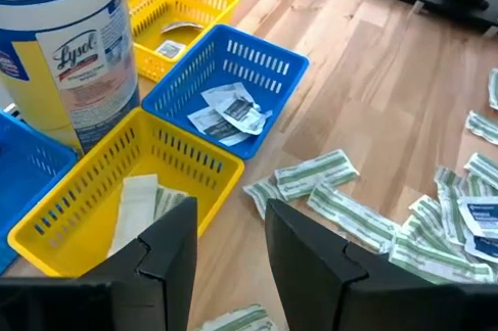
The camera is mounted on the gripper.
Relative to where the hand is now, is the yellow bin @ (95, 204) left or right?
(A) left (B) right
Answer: (A)
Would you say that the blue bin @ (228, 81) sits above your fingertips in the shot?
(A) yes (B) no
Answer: (A)
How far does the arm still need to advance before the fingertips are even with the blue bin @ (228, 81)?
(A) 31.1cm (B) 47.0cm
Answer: (A)
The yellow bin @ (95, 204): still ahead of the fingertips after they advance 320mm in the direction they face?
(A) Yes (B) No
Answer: (B)
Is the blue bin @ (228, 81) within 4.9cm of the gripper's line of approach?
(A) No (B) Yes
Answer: (B)
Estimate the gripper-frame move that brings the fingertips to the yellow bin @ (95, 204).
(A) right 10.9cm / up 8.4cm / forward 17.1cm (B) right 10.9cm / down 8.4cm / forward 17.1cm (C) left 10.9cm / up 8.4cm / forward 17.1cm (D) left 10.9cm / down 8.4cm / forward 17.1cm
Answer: (D)
